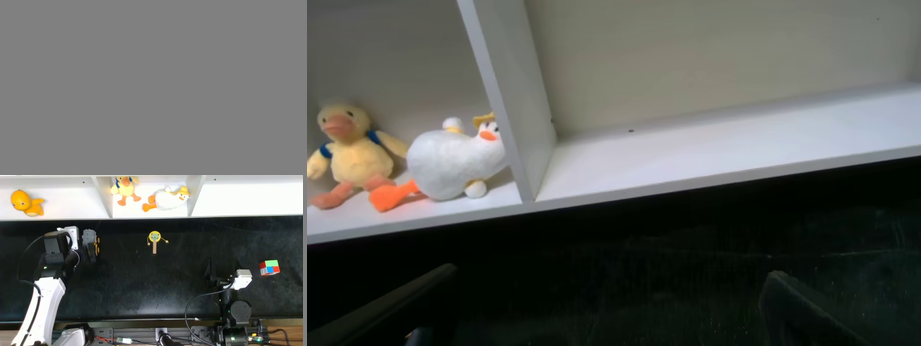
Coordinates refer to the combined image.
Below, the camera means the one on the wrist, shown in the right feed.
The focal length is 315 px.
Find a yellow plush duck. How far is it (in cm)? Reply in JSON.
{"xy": [345, 144], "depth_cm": 39.0}
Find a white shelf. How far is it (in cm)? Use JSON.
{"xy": [710, 154], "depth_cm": 34.9}
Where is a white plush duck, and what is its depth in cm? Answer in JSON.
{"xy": [451, 163], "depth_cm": 32.4}
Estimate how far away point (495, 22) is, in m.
0.283
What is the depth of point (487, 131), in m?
0.333
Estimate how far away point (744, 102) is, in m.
0.470
